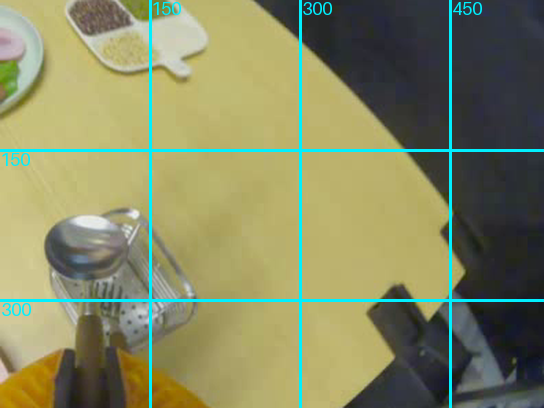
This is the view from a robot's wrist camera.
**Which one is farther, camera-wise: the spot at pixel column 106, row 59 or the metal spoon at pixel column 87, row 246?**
spot at pixel column 106, row 59

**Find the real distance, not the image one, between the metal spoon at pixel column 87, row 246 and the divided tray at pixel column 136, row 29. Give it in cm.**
41.2

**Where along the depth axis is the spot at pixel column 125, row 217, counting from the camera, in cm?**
30.4

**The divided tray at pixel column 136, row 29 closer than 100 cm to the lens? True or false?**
true

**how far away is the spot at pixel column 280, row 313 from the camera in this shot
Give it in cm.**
43.2

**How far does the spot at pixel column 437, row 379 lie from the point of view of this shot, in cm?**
103.0

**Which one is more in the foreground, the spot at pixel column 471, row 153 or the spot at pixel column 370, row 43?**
spot at pixel column 471, row 153

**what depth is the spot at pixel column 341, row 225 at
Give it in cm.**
51.5

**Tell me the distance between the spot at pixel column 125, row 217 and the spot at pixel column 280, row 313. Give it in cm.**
20.5

